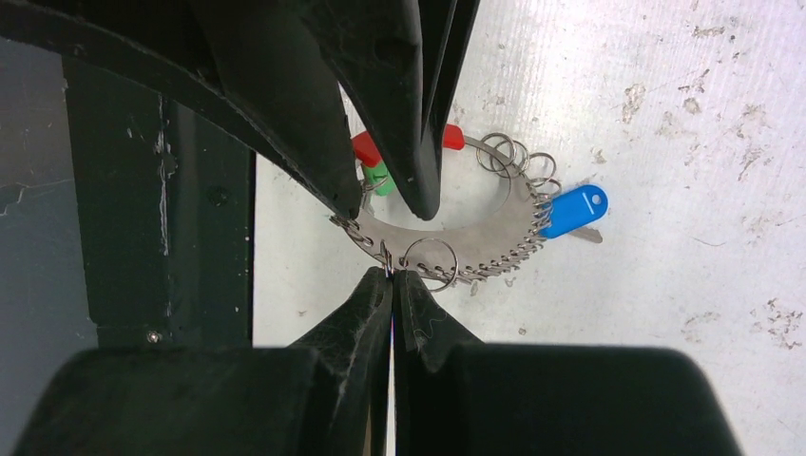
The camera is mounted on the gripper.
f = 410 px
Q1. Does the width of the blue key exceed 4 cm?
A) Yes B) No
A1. B

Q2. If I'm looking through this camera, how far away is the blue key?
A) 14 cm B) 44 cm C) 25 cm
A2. C

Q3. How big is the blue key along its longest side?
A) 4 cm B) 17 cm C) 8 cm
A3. A

